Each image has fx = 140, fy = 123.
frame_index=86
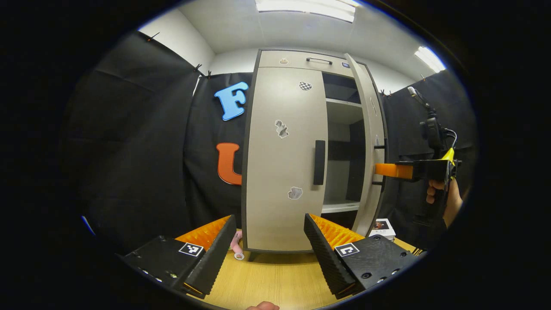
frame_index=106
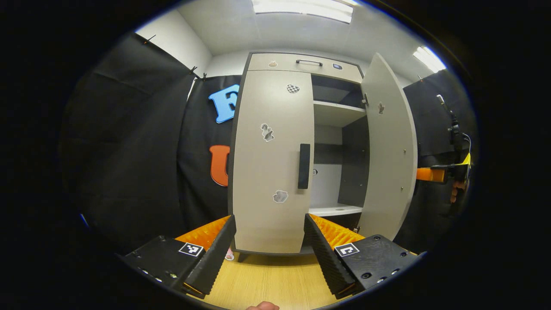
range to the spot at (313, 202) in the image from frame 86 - 40.3 centimetres
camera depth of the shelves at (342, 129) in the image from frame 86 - 67.9 centimetres
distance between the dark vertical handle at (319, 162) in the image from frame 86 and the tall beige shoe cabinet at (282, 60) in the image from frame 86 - 46.5 centimetres
